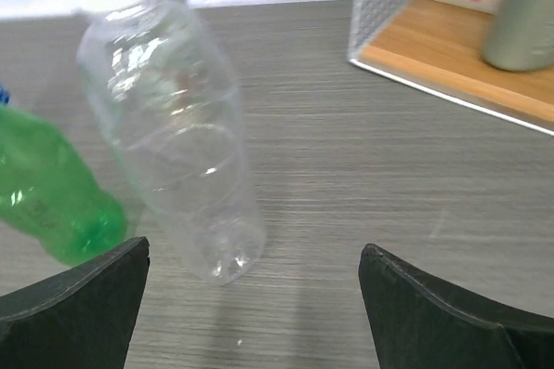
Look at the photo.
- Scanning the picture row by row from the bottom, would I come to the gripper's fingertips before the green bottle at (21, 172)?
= yes
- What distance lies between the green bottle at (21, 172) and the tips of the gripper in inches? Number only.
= 5.4
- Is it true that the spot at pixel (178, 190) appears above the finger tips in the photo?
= yes
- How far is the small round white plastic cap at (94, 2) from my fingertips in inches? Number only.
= 4.0
